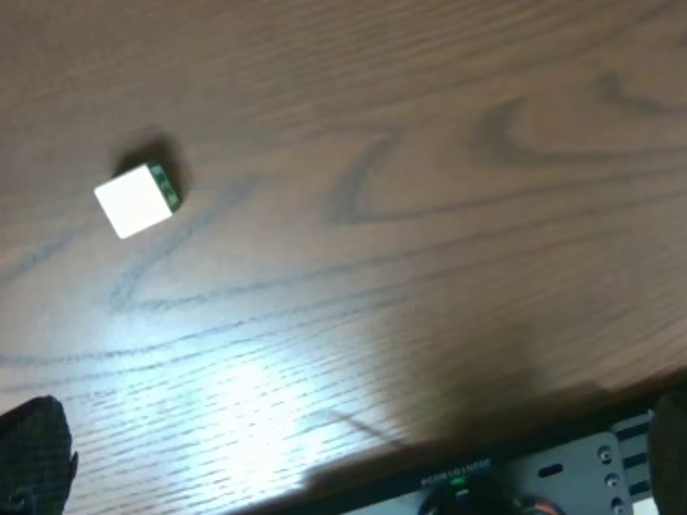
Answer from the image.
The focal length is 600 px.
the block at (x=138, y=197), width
36 mm.
